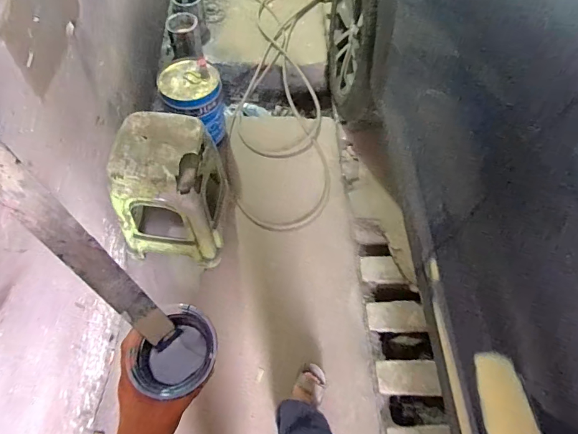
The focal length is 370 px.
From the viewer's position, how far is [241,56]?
212.9 centimetres

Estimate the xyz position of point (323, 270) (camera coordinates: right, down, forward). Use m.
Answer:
(0.133, 0.212, 1.498)

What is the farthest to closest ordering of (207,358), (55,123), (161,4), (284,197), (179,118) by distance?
(161,4) → (284,197) → (179,118) → (55,123) → (207,358)

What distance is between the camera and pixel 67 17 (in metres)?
1.081

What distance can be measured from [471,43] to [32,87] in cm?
109.5

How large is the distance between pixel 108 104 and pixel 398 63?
1.055 meters

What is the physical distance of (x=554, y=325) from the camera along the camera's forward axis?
30.05 inches

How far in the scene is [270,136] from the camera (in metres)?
1.919

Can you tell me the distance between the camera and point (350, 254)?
156.9 cm

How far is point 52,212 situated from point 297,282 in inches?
47.97

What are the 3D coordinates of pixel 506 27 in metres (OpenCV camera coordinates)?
(0.457, -0.401, 0.829)

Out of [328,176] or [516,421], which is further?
[328,176]

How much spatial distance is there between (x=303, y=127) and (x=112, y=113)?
92.5cm

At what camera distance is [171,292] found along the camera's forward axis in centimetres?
146.0

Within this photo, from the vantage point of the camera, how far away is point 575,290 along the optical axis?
0.740 metres

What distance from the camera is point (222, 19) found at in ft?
7.581

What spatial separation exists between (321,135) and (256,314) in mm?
983

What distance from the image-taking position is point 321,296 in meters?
1.448

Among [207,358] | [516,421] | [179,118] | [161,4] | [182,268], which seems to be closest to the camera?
[207,358]

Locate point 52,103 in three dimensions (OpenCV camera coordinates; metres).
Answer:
(-0.678, -0.326, 1.015)

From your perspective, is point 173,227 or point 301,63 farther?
point 301,63

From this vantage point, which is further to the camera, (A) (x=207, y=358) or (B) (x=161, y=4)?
(B) (x=161, y=4)

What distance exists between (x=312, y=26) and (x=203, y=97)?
3.734 feet
